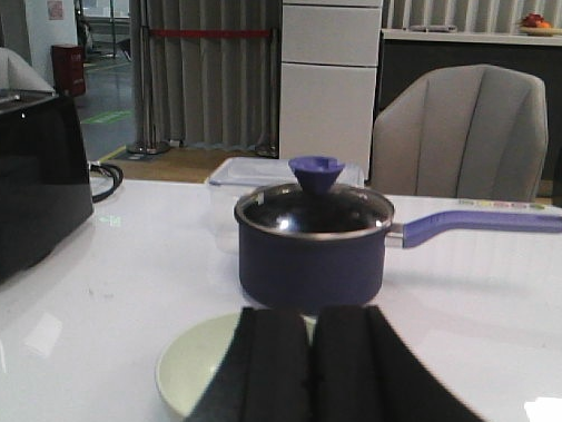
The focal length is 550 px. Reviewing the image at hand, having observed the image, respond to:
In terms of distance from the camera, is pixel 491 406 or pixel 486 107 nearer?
pixel 491 406

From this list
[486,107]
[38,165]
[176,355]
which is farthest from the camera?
[486,107]

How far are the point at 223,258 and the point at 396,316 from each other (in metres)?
0.231

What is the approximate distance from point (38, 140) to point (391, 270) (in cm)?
43.9

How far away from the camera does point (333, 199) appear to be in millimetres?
598

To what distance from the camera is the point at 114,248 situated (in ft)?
2.315

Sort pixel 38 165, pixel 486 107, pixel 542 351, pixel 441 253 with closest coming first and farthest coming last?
pixel 542 351 → pixel 38 165 → pixel 441 253 → pixel 486 107

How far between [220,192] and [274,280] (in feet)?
0.666

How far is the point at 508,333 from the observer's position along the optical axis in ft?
1.763

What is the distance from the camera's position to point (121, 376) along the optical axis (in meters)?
0.465

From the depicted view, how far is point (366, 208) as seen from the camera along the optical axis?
1.936 feet

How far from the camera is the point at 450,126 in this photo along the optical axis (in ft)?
5.251

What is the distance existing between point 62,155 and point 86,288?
0.185 meters

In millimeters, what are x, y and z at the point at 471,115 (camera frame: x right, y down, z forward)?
(556, -280, 1583)

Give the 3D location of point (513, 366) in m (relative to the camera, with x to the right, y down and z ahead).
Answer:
(0.207, 0.138, 0.486)

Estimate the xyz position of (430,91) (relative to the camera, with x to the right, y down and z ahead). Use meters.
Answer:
(0.443, -0.354, 1.609)

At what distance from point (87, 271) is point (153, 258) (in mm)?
76

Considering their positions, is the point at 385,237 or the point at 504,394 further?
the point at 385,237

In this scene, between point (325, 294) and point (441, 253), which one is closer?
point (325, 294)

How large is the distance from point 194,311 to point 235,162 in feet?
0.974

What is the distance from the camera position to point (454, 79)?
1.593 m

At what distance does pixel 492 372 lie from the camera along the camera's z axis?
18.85 inches

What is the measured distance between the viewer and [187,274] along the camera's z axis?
64.4cm
